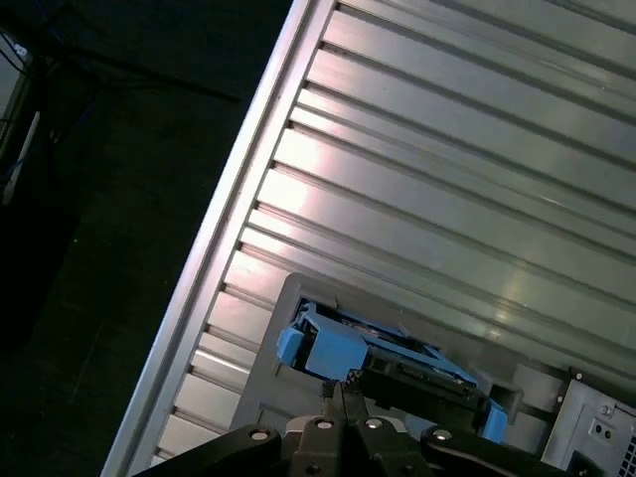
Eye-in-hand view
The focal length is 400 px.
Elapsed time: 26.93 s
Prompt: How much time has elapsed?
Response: 26.93 s

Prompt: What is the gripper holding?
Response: Nothing clearly visible

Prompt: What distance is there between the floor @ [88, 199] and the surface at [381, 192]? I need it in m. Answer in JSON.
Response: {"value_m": 1.096}

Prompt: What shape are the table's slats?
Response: They are long, straight, narrow strips.

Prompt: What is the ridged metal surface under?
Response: A grey tray with a blue and black device

